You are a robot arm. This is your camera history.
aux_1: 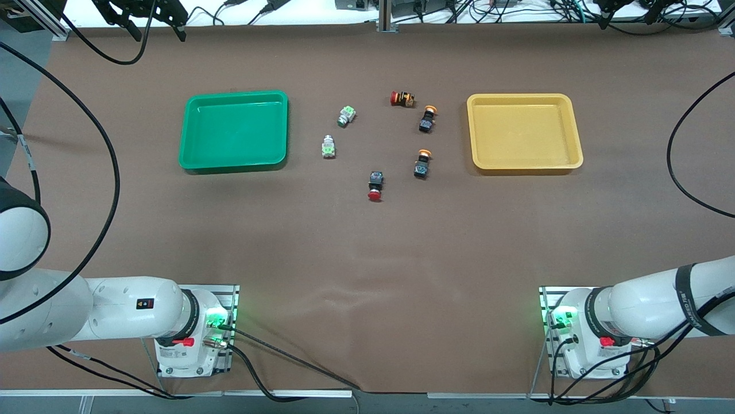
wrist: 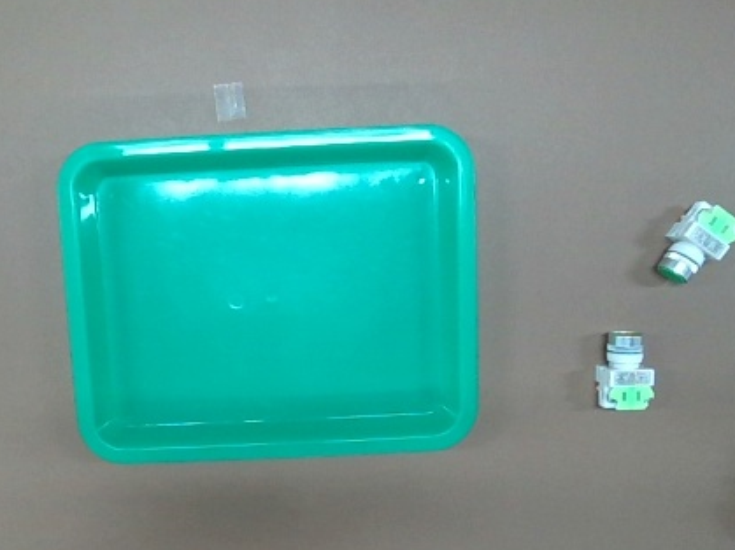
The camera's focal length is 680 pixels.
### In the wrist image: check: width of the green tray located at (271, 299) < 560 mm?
yes

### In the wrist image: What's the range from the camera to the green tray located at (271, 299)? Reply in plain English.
Seen from the camera, the green tray located at (271, 299) lies at a depth of 576 mm.

